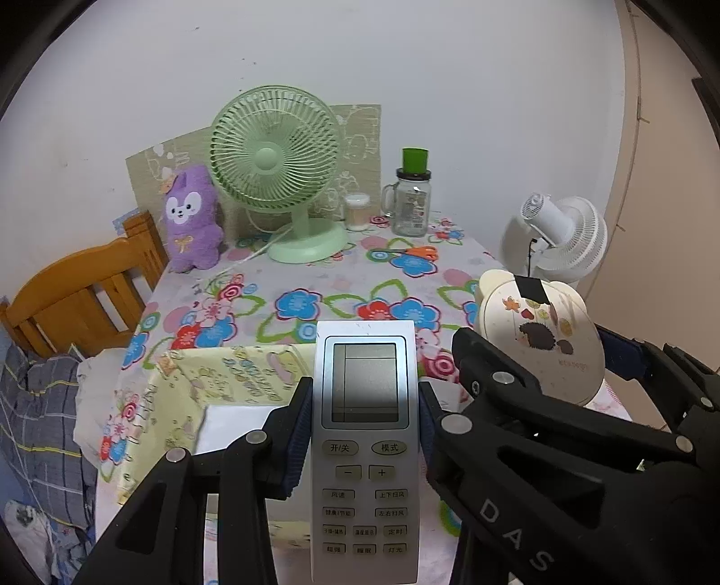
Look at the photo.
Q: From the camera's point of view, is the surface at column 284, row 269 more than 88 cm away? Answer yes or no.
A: No.
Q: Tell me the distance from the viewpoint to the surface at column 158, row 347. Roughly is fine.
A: Roughly 35 cm.
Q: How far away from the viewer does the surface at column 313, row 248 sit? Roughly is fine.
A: Roughly 51 cm.
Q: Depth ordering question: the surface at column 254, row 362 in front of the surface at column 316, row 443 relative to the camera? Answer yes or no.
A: No.
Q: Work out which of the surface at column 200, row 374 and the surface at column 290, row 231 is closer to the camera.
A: The surface at column 200, row 374.
